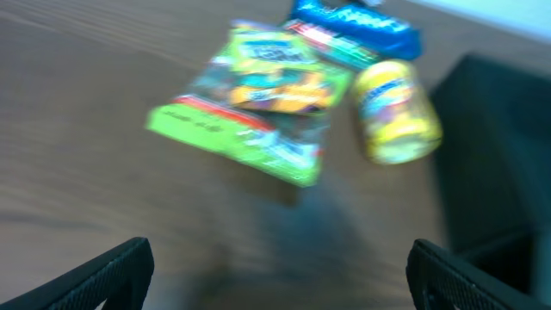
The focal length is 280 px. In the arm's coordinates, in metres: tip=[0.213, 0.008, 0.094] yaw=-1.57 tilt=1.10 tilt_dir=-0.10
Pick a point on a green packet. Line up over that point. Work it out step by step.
Green packet: pixel (270, 140)
Where the gripper would land: (242, 303)
Error right in the picture ~ 0.011 m
Error up in the picture ~ 0.113 m
Picture right, in the arm's axes = (cos(yaw), sin(yaw)) = (cos(-1.57), sin(-1.57)) = (0.001, -1.000)
Picture up, in the arm's axes = (-sin(yaw), cos(yaw)) = (1.000, 0.001)
Move = error right * picture right + error up * picture up = 0.011 * (0.001, -1.000) + 0.113 * (1.000, 0.001) = (0.113, -0.011) m
Goal = tip + move = (0.213, 0.008) + (0.113, -0.011) = (0.326, -0.003) m
Length of the move = sqrt(0.113**2 + (-0.011)**2) = 0.114 m
Lined up before the move (within 0.02 m)? 0.114 >= 0.02, so no
